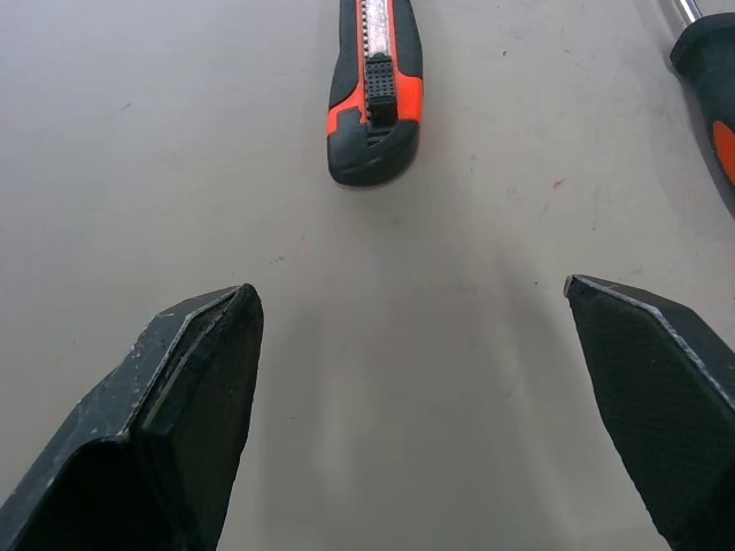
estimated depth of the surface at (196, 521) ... 6.3 cm
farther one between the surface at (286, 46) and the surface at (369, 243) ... the surface at (286, 46)
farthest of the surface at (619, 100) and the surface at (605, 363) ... the surface at (619, 100)
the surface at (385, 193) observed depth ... 16.9 cm
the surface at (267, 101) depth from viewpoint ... 19.1 cm
